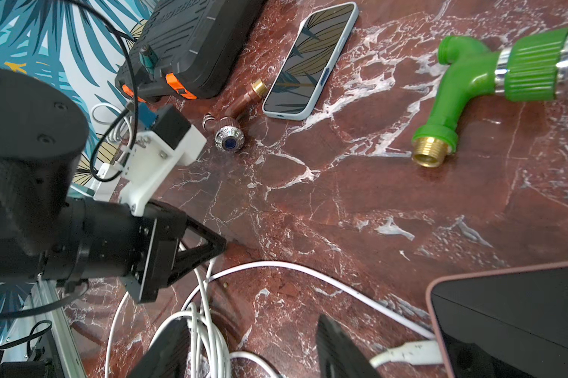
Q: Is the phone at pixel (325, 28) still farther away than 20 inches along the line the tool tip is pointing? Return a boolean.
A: false
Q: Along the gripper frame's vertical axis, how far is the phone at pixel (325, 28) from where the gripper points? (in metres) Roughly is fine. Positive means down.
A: -0.11
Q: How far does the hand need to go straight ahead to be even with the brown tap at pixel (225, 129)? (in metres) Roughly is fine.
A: 0.25
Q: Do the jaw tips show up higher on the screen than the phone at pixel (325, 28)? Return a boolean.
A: false
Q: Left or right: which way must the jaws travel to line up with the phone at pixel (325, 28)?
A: right
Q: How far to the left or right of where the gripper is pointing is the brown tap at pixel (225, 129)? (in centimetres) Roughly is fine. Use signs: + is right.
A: -3
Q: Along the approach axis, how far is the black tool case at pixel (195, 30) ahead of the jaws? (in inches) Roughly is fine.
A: 16
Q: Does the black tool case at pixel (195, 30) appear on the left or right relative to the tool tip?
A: left
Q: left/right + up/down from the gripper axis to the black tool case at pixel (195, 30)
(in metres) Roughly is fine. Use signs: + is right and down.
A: (-0.09, -0.12)
